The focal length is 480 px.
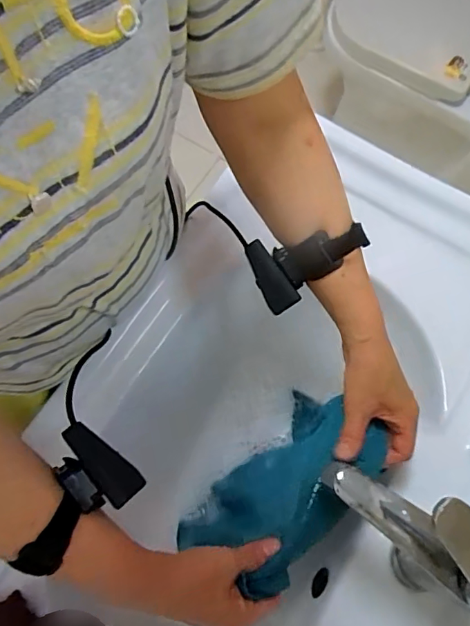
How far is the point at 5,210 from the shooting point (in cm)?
22.7

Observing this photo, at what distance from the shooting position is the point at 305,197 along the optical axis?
1.334ft

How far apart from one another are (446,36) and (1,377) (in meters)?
1.936

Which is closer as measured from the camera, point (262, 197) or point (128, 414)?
point (262, 197)

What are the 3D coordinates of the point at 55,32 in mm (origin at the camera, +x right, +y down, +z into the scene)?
(-77, -120, 207)

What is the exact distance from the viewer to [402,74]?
1280mm

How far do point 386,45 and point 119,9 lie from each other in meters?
1.890

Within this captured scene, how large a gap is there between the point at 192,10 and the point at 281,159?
0.482 feet

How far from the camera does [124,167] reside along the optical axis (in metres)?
0.254

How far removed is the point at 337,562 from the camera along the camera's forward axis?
501 millimetres

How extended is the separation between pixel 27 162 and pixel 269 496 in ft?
1.360

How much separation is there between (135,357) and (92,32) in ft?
1.242

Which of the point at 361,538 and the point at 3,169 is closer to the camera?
the point at 3,169

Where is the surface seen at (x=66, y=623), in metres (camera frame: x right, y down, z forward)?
(-0.167, 0.308, 0.479)

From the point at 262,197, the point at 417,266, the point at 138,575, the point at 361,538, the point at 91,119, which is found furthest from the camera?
the point at 417,266

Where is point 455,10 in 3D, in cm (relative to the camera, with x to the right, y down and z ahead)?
(78.8, -108.3, 173.4)

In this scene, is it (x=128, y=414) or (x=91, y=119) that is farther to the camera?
(x=128, y=414)

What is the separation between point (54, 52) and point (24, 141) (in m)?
0.041

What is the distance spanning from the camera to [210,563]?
0.391 metres

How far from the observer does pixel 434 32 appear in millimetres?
1747

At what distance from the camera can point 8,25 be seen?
195 mm

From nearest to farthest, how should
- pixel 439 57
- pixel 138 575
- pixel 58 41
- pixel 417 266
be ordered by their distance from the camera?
pixel 58 41 → pixel 138 575 → pixel 417 266 → pixel 439 57

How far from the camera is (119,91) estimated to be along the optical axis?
23.1cm
